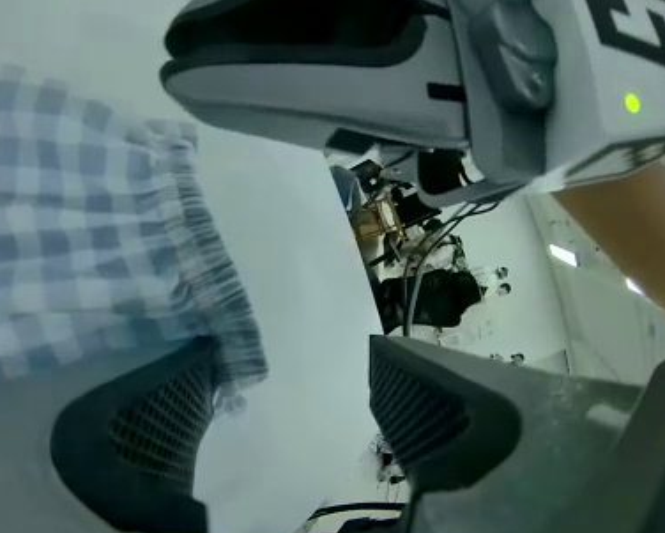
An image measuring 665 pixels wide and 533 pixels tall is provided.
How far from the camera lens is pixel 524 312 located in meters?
4.35

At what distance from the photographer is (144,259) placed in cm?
12.8

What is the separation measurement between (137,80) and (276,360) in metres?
0.25

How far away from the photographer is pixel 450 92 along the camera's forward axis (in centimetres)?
8.9

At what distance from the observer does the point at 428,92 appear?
87 millimetres

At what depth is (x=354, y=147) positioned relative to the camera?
0.334 ft

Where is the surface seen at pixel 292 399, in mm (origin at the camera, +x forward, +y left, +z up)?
(209, 30, -107)

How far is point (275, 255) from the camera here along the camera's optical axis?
24.0cm

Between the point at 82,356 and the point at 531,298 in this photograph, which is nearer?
the point at 82,356

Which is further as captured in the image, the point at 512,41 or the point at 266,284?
the point at 266,284

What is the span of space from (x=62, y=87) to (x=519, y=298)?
5.51m

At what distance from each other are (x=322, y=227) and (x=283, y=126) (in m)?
0.25

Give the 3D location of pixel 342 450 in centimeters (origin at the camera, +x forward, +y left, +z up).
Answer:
(24.1, -1.2, -17.5)

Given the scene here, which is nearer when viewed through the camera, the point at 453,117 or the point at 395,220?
the point at 453,117

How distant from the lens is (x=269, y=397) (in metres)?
0.19

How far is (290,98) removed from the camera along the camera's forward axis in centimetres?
8.3

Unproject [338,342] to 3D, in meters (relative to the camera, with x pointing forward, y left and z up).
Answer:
(0.290, -0.007, -0.082)

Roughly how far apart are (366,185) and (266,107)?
3.08 m

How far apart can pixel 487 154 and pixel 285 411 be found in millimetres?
210

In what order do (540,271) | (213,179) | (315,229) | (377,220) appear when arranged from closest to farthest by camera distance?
(213,179) < (315,229) < (377,220) < (540,271)

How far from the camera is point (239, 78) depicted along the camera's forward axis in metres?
0.08

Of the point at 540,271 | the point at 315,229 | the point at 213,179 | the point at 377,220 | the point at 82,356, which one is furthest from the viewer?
the point at 540,271

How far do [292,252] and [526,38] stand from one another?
0.790ft
